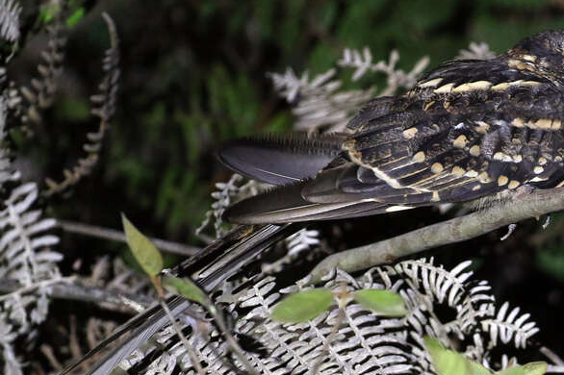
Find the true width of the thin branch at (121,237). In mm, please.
approx. 5 millimetres
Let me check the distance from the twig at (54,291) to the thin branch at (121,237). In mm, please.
approx. 51 millimetres
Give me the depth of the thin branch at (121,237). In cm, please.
approx. 56.2 centimetres
